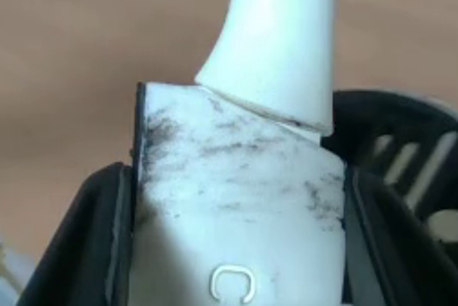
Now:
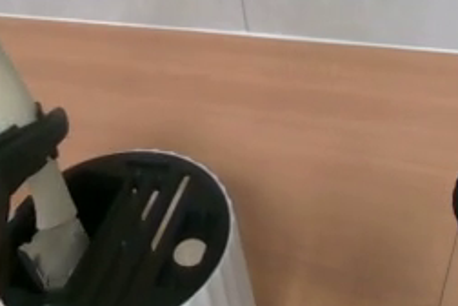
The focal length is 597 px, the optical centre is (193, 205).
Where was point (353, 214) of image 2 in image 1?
out of view
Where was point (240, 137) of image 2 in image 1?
[455, 87]
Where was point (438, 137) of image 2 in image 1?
out of view
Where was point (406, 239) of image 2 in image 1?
out of view
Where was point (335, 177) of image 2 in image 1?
out of view
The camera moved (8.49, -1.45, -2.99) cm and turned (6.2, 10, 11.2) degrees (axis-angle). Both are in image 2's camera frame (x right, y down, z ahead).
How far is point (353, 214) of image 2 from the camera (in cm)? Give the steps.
Same point in image 1: out of view, so can't triangulate
Depth by eye ≈ 58.9 cm
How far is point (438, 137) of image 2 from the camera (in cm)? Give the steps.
Same point in image 1: out of view, so can't triangulate
Depth by eye ≈ 62.4 cm
